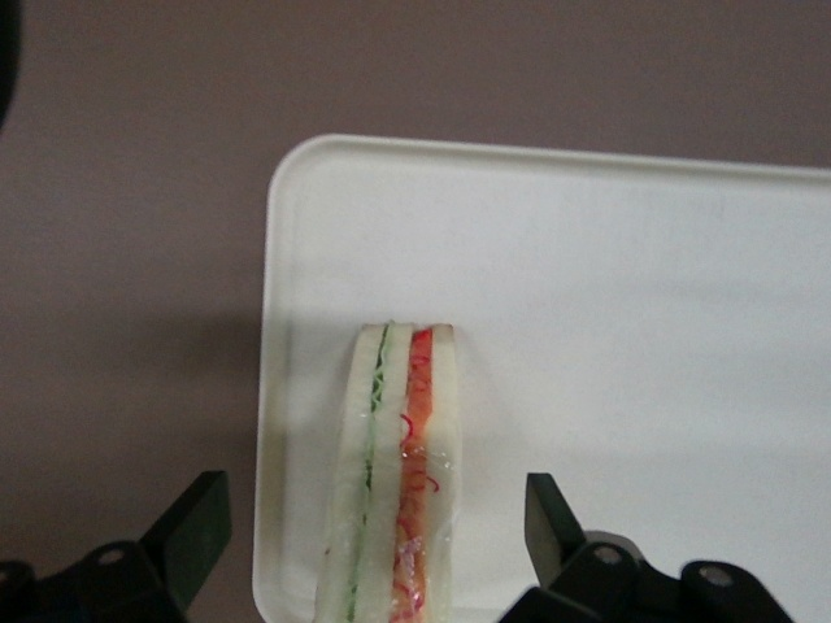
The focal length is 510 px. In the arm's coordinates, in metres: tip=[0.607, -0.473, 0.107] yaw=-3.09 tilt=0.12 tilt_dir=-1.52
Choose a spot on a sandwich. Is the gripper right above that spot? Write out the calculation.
Sandwich: at (397, 480)
Going straight down, the gripper lands at: (384, 464)
Offset right in the image ~ 0.005 m
Offset up in the image ~ -0.005 m
Image right, in the arm's axes = (cos(yaw), sin(yaw)) = (cos(-3.09), sin(-3.09)) = (-0.999, -0.052)
Image up, in the arm's axes = (-sin(yaw), cos(yaw)) = (0.052, -0.999)
Move = offset right * image right + offset up * image up = 0.005 * (-0.999, -0.052) + (-0.005) * (0.052, -0.999) = (-0.005, 0.005) m
Target = tip + move = (0.607, -0.473) + (-0.005, 0.005) = (0.602, -0.468) m
Length of the move = sqrt((-0.005)**2 + 0.005**2) = 0.007 m
Lined up (within 0.02 m)? 0.007 < 0.02, so yes
